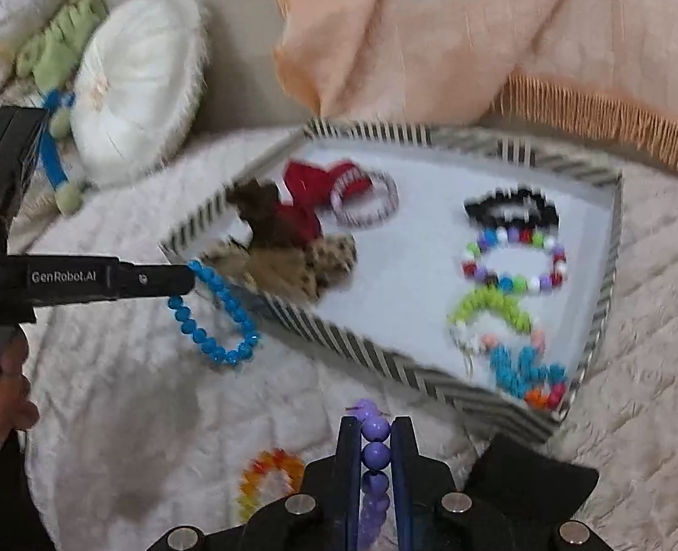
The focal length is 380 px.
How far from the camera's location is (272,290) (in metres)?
0.264

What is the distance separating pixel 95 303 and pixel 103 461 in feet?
0.652

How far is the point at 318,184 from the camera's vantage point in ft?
1.084

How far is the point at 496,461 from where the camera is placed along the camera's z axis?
13.7cm

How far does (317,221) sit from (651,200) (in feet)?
1.019

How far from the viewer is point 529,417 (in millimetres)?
143

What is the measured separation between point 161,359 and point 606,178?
1.247ft

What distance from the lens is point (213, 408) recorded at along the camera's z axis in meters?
0.220

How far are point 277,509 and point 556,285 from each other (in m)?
0.217

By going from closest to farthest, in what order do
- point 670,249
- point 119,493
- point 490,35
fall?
point 119,493 < point 670,249 < point 490,35

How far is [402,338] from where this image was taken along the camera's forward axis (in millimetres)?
223

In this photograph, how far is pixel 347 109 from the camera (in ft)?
1.587

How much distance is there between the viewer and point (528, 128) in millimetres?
368

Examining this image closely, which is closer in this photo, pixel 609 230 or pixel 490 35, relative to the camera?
pixel 609 230

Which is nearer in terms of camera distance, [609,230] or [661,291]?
[661,291]

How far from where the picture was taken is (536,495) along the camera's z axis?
4.71 inches

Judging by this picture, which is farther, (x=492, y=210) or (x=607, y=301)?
(x=492, y=210)

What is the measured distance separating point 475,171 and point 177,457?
33.3 centimetres

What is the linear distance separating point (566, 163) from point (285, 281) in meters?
0.245

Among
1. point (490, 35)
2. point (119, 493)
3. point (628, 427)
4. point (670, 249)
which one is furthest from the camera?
point (490, 35)

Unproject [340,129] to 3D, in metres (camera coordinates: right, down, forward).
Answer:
(0.000, -0.164, 0.404)

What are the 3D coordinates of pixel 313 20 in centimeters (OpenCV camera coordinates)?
(-3.7, -32.0, 39.6)

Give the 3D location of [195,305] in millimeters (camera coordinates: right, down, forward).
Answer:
(-118, 22, 298)
